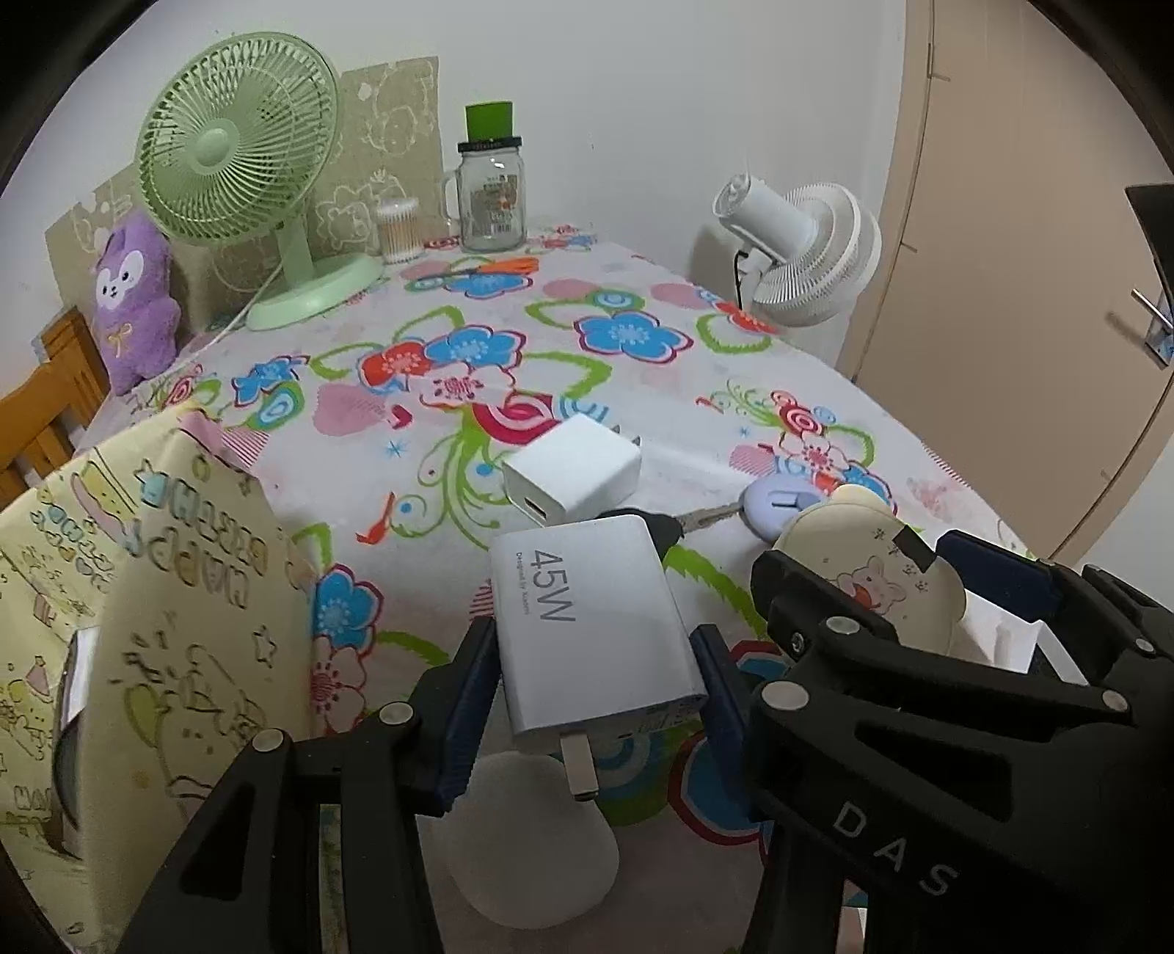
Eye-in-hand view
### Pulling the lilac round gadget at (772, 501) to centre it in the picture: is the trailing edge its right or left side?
right

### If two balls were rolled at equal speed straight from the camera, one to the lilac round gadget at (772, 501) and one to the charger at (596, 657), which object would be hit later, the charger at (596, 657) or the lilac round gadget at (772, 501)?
the lilac round gadget

